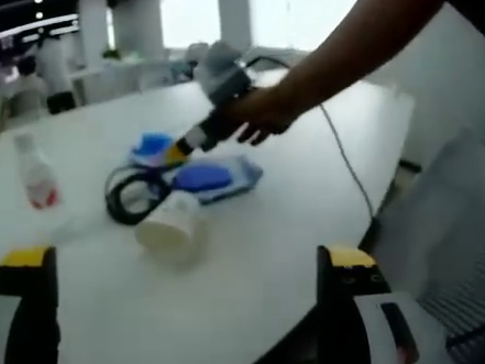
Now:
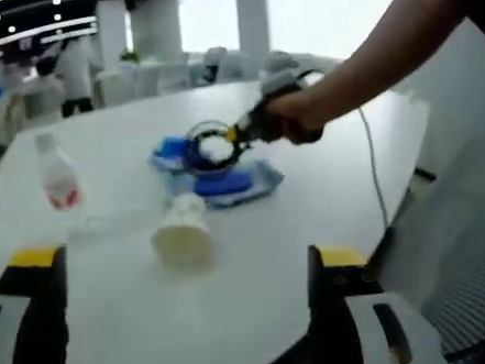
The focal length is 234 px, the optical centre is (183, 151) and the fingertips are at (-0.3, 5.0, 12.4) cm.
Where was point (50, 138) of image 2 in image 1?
[29, 138]
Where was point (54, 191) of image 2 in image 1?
[35, 192]
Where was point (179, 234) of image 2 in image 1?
[169, 231]
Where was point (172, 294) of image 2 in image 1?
[162, 289]
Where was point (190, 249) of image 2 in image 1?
[181, 245]
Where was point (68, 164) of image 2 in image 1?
[48, 164]
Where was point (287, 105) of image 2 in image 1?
[255, 99]
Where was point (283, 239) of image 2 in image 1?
[269, 233]
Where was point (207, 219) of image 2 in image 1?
[196, 216]
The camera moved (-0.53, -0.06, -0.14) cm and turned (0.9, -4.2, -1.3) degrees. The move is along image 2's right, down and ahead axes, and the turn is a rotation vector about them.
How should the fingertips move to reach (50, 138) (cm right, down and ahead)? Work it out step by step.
Same point in image 1: (29, 138)
Lens distortion: too large to triangulate
Depth ≈ 28.4 cm
Right of the camera ≈ -18.4 cm
Down from the camera ≈ -1.8 cm
Offset = (right, down, depth) - fingertips = (-18.4, -1.8, 28.4) - (-0.3, 5.0, 12.4) = (-18.1, -6.8, 16.0) cm
Between the fingers? no
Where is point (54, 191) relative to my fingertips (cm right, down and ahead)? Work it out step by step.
Same point in image 1: (35, 192)
Lens distortion: too large to triangulate
Depth ≈ 29.3 cm
Right of the camera ≈ -18.4 cm
Down from the camera ≈ 5.8 cm
Offset = (right, down, depth) - fingertips = (-18.4, 5.8, 29.3) - (-0.3, 5.0, 12.4) = (-18.1, 0.8, 16.9) cm
Between the fingers? no
